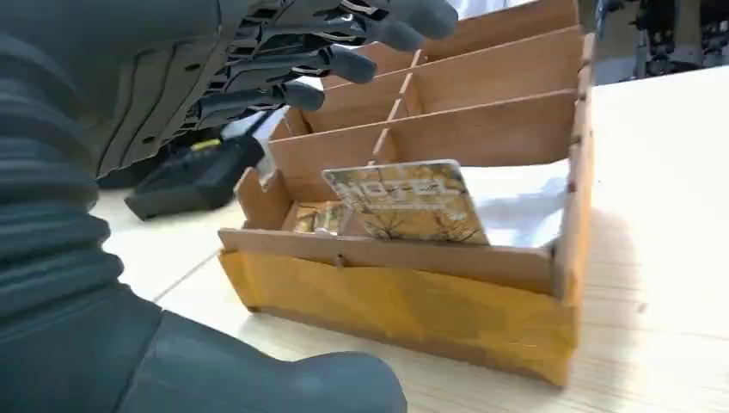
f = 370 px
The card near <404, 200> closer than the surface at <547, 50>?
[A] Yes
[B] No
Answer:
A
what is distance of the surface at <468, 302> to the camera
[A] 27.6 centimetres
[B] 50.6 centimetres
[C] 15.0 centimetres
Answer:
C
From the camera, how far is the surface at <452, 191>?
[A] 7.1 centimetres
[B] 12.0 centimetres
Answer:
B
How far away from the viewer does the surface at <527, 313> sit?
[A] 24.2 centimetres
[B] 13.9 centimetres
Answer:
B
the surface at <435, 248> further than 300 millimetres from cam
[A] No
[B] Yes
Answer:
A
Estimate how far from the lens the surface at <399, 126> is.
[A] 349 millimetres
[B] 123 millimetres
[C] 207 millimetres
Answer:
C
